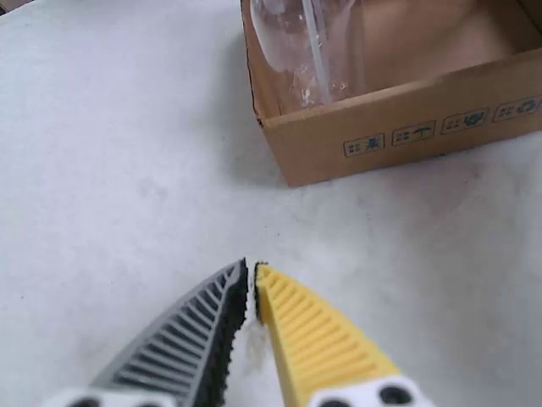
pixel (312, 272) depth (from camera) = 0.184 meters
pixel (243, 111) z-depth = 0.252 meters
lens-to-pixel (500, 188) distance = 0.177 meters
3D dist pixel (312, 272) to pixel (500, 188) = 0.095 meters
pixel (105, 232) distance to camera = 0.237 meters
